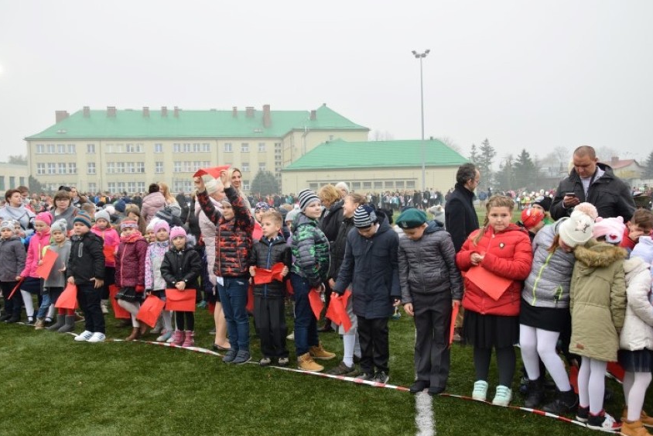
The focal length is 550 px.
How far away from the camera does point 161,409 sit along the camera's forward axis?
194 inches

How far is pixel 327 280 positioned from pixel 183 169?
2944 inches

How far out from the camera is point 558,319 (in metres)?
4.47

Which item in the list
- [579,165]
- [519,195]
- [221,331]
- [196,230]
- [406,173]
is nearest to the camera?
[579,165]

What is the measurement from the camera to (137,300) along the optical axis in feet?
25.0

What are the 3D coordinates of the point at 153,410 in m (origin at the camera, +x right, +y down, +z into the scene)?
(-1.55, 1.72, 4.92)

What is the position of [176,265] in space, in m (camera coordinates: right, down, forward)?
(-1.89, 0.59, 6.92)

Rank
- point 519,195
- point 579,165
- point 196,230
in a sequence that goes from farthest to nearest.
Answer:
point 519,195
point 196,230
point 579,165

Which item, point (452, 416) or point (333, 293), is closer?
point (452, 416)

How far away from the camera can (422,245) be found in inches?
196

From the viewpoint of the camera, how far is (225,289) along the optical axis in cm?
618

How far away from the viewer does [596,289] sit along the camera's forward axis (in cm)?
416

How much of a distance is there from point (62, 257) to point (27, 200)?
1036 centimetres

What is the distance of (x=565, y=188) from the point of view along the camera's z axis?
558cm

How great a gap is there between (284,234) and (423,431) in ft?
12.8

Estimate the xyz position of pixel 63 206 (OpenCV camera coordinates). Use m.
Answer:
(-4.27, -0.19, 8.93)

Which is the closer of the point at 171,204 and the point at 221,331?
the point at 221,331

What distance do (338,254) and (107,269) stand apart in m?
4.01

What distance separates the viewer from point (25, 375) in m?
6.02

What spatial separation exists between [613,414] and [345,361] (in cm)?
251

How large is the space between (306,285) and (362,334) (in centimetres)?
83

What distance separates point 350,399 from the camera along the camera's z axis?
198 inches

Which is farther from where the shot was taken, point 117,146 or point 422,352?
point 117,146
